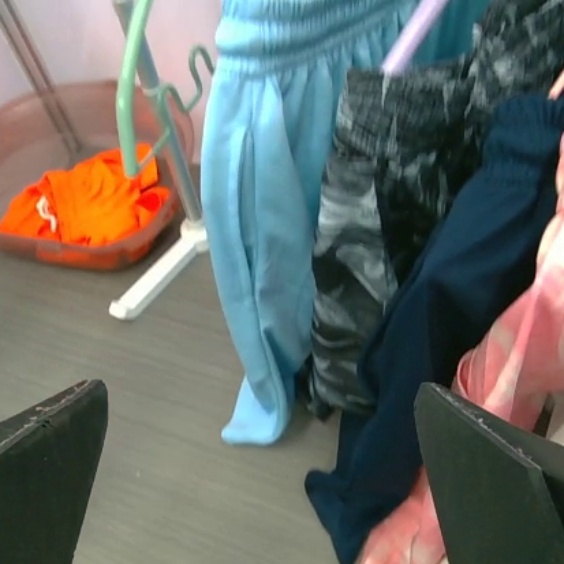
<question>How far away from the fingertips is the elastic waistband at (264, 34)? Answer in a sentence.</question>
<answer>Measured at the fingertips, my distance to the elastic waistband at (264, 34) is 23.5 cm.</answer>
